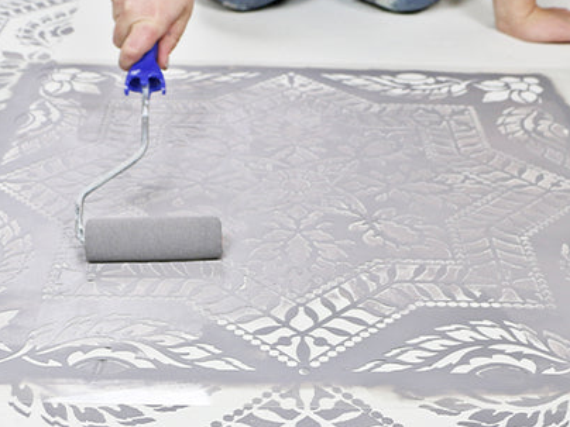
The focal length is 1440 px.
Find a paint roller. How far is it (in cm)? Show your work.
Location: (143, 227)
Opposite edges: (137, 64), (148, 261)
Span in the image = sqrt((148 - 137)^2 + (261 - 64)^2) = 197 px
True span ≈ 15.8 cm
Distance from the camera = focal length * true span / span in the image = 1440 * 15.8 / 197 = 115.5 cm
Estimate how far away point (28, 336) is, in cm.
108.2
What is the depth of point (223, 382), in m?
1.05
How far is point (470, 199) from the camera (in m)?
1.27
